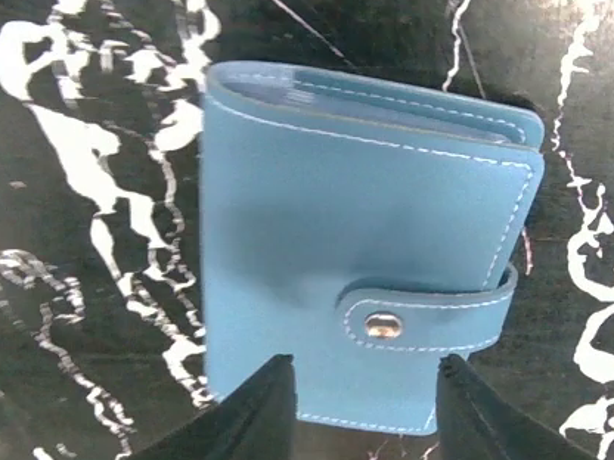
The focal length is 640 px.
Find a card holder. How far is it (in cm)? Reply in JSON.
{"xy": [372, 174], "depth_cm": 13.9}
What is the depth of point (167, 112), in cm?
15.5
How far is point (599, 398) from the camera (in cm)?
21.5
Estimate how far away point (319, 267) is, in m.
0.157
